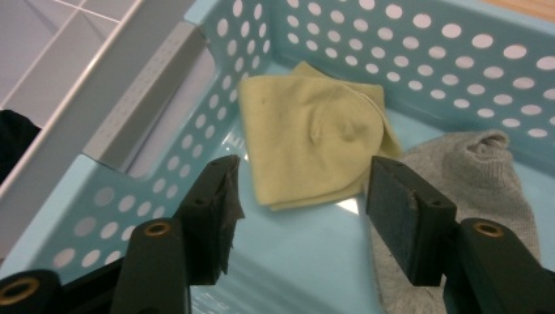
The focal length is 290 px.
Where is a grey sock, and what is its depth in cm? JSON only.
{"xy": [457, 177], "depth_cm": 15.1}
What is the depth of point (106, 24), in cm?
18.8
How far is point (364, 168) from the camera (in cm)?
17.4
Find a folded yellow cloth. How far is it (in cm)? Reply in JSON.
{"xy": [314, 140], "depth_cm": 18.4}
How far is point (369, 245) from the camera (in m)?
0.17
